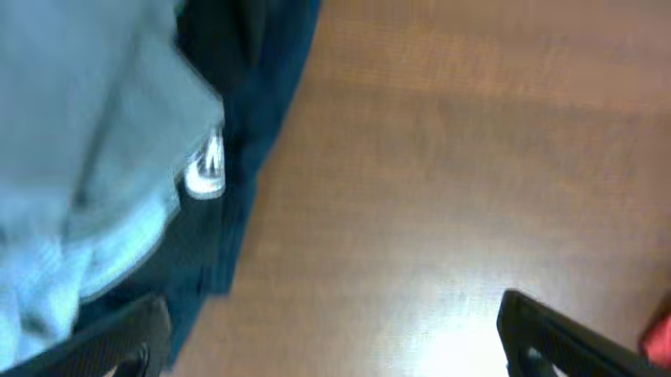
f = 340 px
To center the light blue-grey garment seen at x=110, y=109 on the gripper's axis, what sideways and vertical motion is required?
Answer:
Left: 2.5 in and up: 2.0 in.
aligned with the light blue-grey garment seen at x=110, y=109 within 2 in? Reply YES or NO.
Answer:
NO.
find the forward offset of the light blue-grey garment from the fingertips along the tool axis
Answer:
1.1 in.
